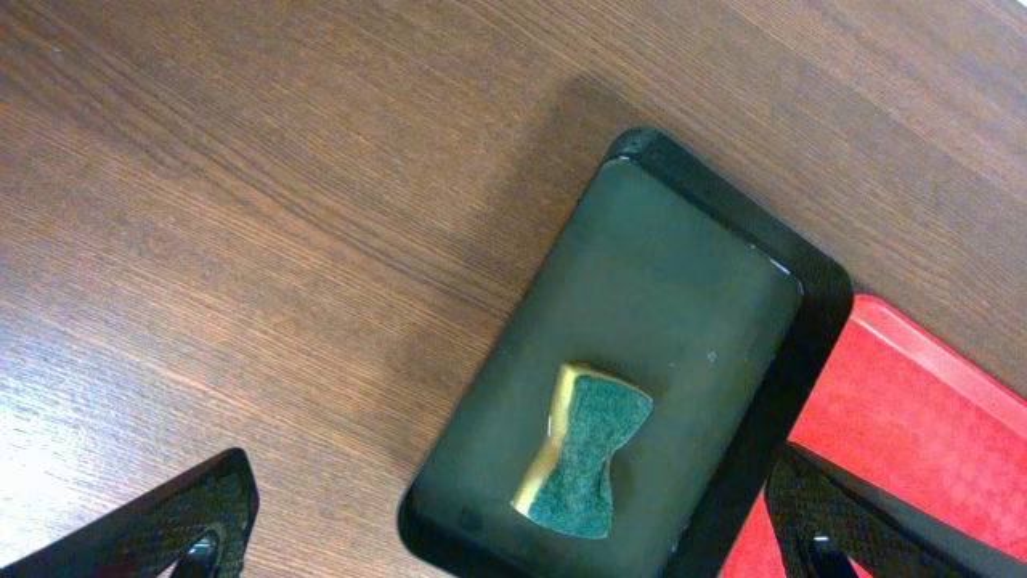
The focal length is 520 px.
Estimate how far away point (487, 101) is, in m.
0.321
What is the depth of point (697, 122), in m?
0.352
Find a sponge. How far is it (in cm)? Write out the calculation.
Location: (600, 410)
Opposite edges: (555, 531), (611, 375)
Apparent size = sqrt((611 - 555)^2 + (531 - 375)^2) = 166 px
Physical size: about 9.3 cm
Distance = focal length * physical size / apparent size = 520 * 9.3 / 166 = 29.1 cm
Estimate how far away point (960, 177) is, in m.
0.400
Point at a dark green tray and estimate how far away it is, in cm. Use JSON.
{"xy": [686, 297], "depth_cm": 34.4}
